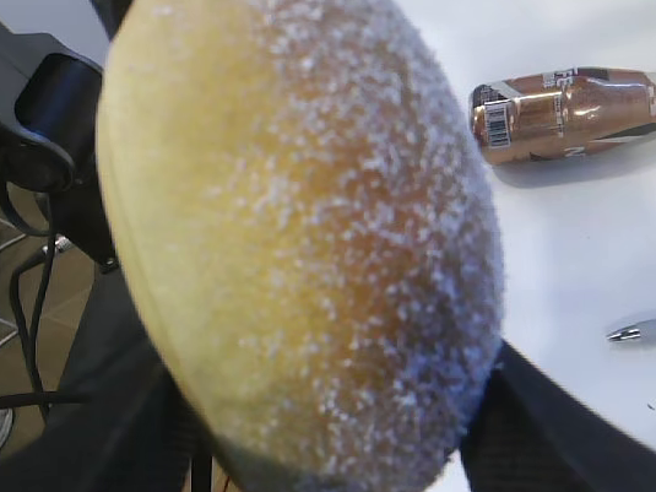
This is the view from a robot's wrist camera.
Looking at this photo, would you say the bread seen at (x=302, y=217) is nearer to the camera than the spot at (x=640, y=122)?
Answer:
yep
Looking at this photo, would you say the spot at (x=569, y=21) is nearer to the camera than the coffee bottle seen at (x=583, y=112)?
Answer:
nope
Looking at this photo, would you say the spot at (x=254, y=249) is nearer to the camera than the spot at (x=618, y=410)?
Answer:
yep
Looking at this photo, would you say the spot at (x=256, y=44) is nearer to the camera than the spot at (x=16, y=134)?
Answer:
yep
Depth reading at the spot at (x=289, y=223)? Report lengths in inches.
Answer:
Approximately 3.1 in.
how far the coffee bottle seen at (x=583, y=112) from the bread seen at (x=302, y=217)
Report lengths in inches.
Answer:
It comes to 13.8 in.
I need the actual distance from the spot at (x=16, y=134) to the spot at (x=256, y=44), not the on-screen one. Report lengths in inches.
Answer:
Roughly 14.5 in.
